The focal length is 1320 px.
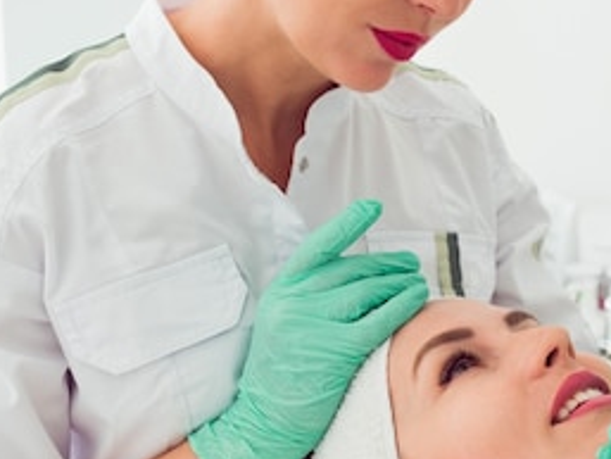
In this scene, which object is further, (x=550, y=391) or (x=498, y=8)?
(x=498, y=8)

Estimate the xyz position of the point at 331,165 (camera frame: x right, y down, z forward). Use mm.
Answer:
(25, -60, 1243)

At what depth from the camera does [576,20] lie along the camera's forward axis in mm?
1960

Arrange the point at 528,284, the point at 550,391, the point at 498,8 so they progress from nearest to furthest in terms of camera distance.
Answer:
the point at 550,391 → the point at 528,284 → the point at 498,8

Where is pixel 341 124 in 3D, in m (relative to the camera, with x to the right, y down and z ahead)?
(0.03, -0.10, 1.25)

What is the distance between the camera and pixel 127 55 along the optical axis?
3.83 feet

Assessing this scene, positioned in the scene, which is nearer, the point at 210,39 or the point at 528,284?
the point at 210,39

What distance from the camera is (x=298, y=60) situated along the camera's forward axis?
1181mm

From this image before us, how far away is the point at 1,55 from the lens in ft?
6.11

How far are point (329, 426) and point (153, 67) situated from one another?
34cm

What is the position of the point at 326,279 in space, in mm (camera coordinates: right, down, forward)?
(18, 41, 1079)

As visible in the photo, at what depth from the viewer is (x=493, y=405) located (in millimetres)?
1049

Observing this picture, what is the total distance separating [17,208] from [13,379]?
0.44 feet

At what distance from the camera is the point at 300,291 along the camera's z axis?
3.54ft

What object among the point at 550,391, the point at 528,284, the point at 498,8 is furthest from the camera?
the point at 498,8

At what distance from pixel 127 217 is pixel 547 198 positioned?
1029mm

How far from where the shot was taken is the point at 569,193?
2020 mm

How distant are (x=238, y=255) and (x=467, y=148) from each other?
308 mm

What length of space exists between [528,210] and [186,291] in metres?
0.46

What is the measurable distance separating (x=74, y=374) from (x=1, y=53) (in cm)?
87

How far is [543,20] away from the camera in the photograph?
6.54ft

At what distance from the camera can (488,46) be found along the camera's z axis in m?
2.06
